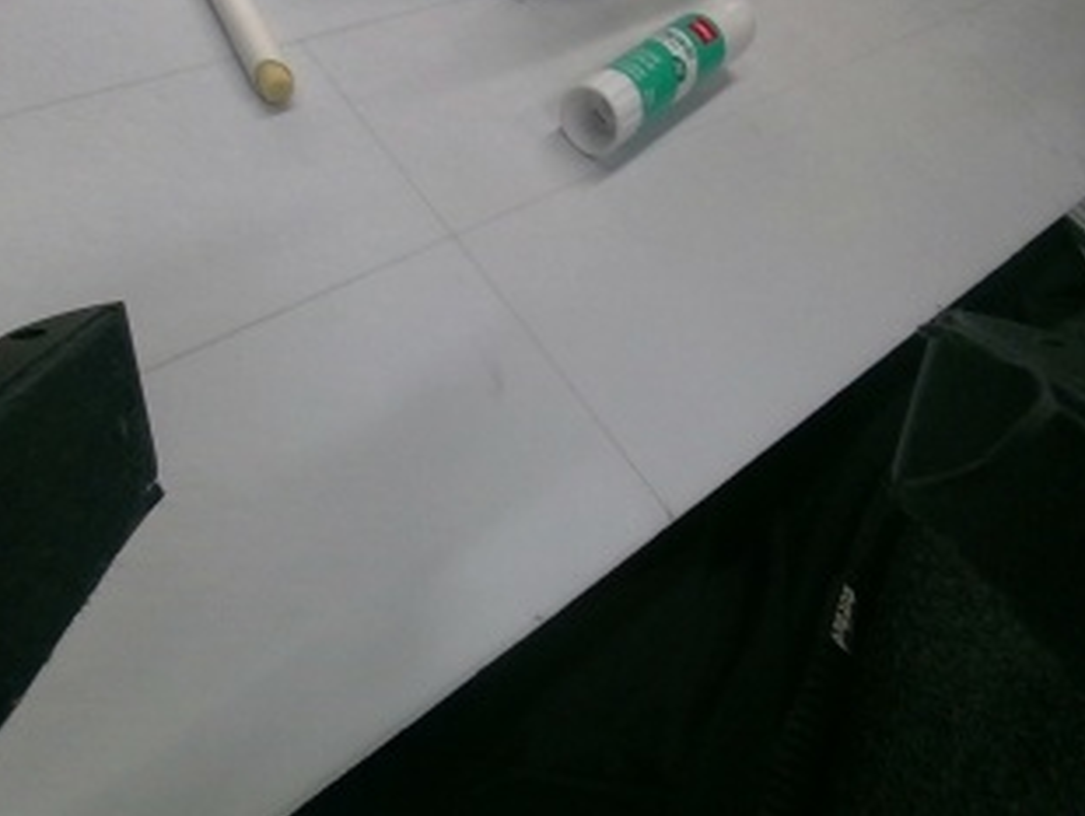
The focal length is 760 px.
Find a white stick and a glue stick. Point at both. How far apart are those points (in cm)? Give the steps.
White stick: at (257, 50), depth ~ 23.6 cm
Glue stick: at (617, 99), depth ~ 24.9 cm
Offset across the image ~ 11.5 cm
Depth offset = 24.9 - 23.6 = 1.3 cm
Straight-line distance = sqrt(offset across the image**2 + depth offset**2) = sqrt(11.5**2 + 1.3**2) = 11.6 cm
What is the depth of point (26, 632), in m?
0.069
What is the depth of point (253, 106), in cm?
24.0
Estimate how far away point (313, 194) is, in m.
0.230
